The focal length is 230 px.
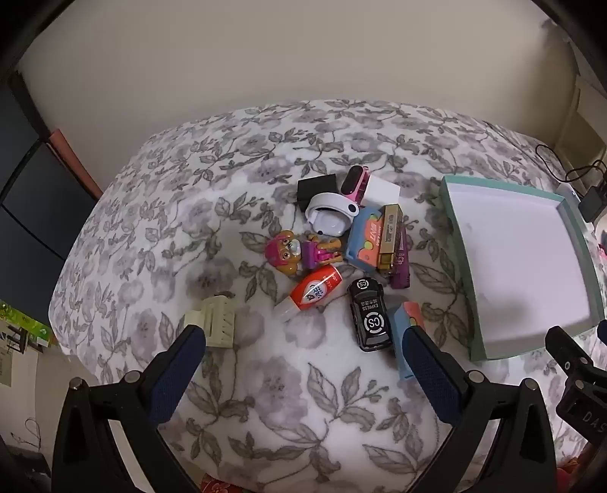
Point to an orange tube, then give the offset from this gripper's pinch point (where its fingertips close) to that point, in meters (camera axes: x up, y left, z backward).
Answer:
(313, 294), offset (0.003, -0.011, -0.091)

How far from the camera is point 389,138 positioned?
0.34 meters

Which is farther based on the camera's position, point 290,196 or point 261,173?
point 261,173

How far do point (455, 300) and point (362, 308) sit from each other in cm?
10.8

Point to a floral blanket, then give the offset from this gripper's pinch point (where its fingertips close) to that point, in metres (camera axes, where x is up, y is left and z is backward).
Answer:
(266, 398), offset (-0.097, 0.035, -0.063)

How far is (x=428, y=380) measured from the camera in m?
0.08

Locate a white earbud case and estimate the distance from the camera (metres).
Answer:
[330, 216], 0.269 metres

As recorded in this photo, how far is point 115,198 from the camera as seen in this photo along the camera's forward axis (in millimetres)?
448

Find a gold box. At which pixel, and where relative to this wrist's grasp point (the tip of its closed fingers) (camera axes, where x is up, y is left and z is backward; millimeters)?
[391, 237], offset (58, -90, -93)

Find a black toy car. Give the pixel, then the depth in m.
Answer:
(370,317), 0.192 m

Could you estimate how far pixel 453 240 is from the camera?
0.24 meters

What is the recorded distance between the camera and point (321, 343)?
0.700ft

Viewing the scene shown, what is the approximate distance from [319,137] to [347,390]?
38.3cm

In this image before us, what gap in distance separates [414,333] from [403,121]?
0.43 meters

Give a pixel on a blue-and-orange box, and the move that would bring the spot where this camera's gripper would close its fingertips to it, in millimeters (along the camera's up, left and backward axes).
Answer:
(366, 237), offset (58, -65, -100)

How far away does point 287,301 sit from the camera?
0.729 feet

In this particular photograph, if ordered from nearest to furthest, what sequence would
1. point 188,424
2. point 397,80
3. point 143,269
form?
1. point 188,424
2. point 143,269
3. point 397,80

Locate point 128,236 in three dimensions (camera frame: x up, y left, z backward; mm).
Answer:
(46, 334, -353)

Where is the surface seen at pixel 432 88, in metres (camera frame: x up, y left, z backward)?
(0.389, -0.293, -0.355)

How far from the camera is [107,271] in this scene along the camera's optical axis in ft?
1.06

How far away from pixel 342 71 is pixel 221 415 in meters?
0.64

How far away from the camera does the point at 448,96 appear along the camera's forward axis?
35.4 cm

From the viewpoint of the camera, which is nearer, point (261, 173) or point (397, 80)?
point (261, 173)
